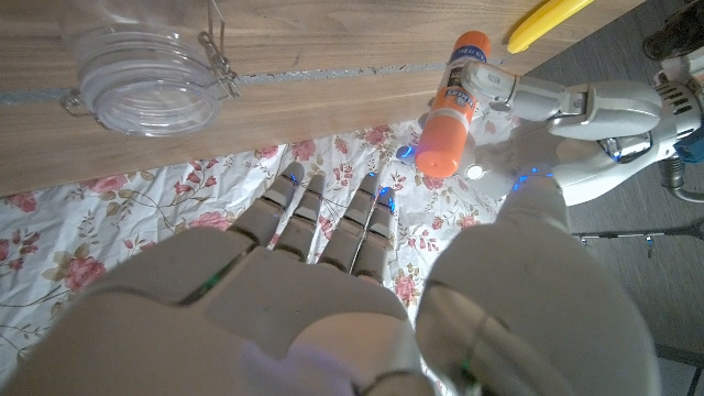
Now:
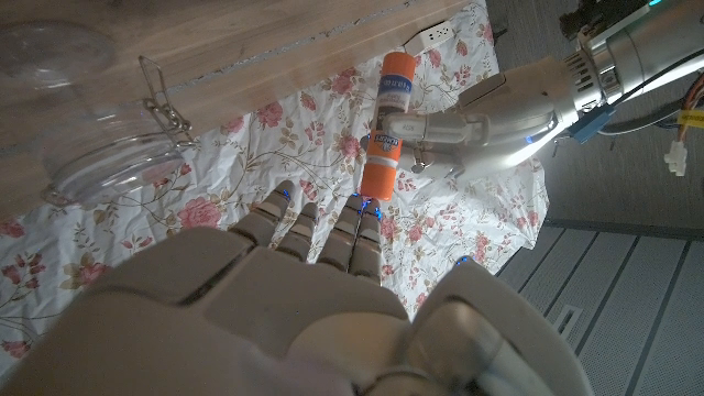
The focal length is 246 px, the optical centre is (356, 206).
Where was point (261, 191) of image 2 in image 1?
hidden
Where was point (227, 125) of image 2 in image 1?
[261, 150]
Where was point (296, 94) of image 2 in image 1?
[331, 136]
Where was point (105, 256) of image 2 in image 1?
[101, 251]
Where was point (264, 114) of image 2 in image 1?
[298, 148]
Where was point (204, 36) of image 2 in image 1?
[269, 24]
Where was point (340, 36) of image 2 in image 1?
[384, 80]
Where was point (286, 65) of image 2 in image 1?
[330, 96]
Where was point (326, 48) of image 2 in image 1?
[369, 91]
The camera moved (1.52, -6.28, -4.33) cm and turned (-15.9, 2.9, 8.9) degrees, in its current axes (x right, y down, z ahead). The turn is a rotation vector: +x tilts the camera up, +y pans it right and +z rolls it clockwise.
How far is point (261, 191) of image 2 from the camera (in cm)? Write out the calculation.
Same point in image 1: hidden, so can't triangulate
Depth by eye ≈ 57.9 cm
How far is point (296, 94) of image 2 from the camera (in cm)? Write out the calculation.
Same point in image 1: (331, 136)
Lens distortion: small, but non-square pixels can throw off triangulation
Depth by eye ≈ 61.0 cm
